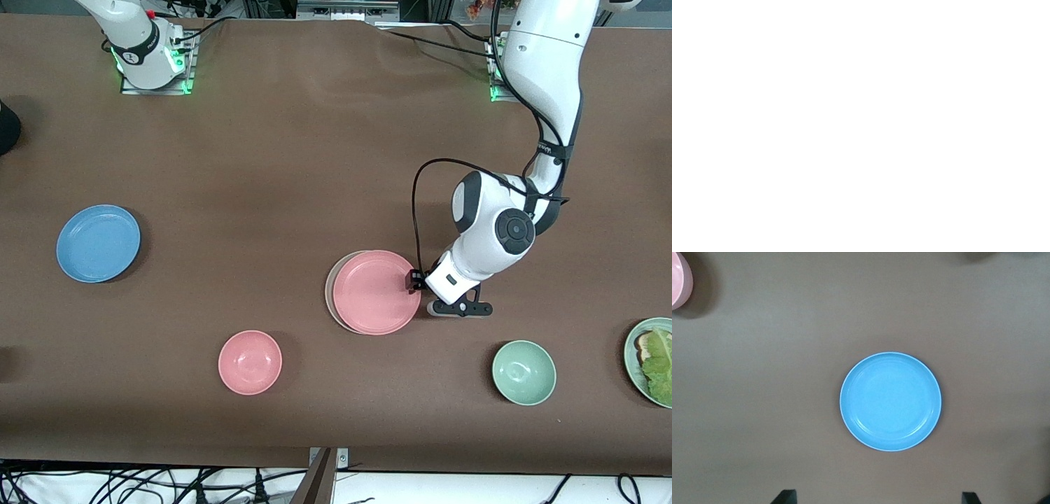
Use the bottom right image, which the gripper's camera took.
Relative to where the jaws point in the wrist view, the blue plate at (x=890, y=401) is 4 millimeters up.
